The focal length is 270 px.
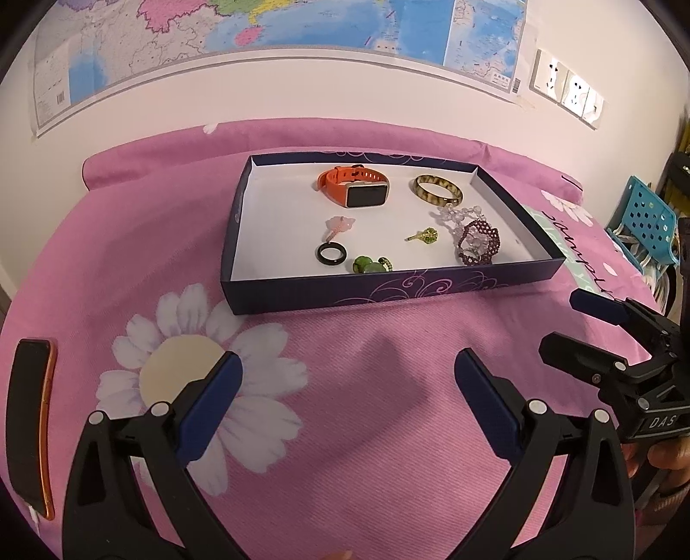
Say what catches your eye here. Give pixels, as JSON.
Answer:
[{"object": "mottled bangle", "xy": [438, 190]}, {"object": "pink ring", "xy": [341, 224]}, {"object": "green ring", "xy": [369, 267]}, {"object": "black ring", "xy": [331, 253]}, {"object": "gold ring", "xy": [425, 236]}, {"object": "blue perforated stool", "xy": [647, 220]}]

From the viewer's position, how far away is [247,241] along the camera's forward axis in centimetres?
20.2

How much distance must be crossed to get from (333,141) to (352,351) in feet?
0.987

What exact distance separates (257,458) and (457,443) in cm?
10.6

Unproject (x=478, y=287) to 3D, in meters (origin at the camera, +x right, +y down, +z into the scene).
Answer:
(0.103, 0.007, 0.190)

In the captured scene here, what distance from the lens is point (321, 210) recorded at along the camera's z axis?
24.1cm

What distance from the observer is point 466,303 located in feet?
0.610

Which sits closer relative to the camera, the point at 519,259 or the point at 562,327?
the point at 562,327

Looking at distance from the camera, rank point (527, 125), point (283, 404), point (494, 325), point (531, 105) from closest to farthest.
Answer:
point (283, 404)
point (494, 325)
point (531, 105)
point (527, 125)

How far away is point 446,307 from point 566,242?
0.266 meters

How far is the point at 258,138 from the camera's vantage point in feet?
1.046

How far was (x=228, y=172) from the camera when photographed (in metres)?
0.264

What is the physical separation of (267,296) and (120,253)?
6.53 inches

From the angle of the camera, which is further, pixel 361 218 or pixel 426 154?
pixel 426 154

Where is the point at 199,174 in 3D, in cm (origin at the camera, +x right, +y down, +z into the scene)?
(-17.5, -12.2, 25.9)

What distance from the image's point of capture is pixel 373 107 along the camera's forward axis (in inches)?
12.95

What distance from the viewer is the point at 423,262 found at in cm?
20.8

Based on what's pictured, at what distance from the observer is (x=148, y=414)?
5.7 cm
